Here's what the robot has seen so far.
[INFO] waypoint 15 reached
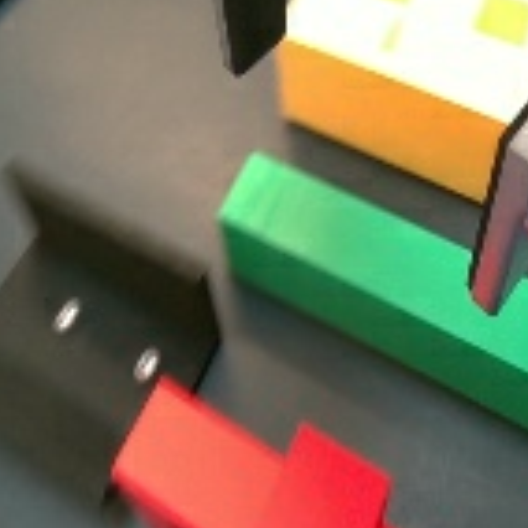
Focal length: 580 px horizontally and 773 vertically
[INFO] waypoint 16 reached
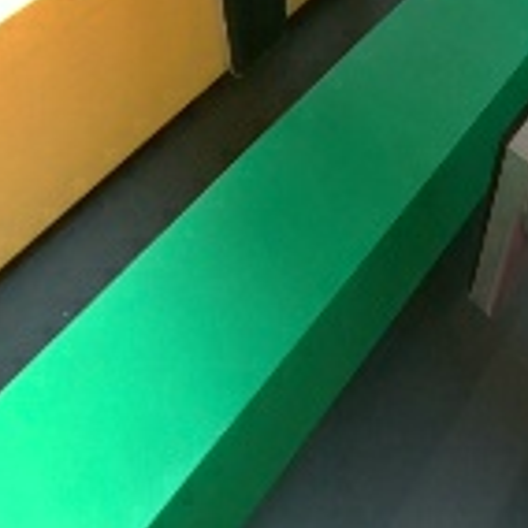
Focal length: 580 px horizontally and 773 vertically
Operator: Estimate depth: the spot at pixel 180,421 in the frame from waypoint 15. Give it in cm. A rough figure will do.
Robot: 22 centimetres
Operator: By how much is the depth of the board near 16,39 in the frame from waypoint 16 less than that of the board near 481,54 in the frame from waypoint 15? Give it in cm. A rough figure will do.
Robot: 16 centimetres
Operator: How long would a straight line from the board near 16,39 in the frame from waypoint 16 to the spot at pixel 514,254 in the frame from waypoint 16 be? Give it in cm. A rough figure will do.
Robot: 13 centimetres
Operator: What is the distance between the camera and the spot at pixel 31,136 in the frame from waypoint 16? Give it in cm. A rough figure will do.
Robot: 16 centimetres
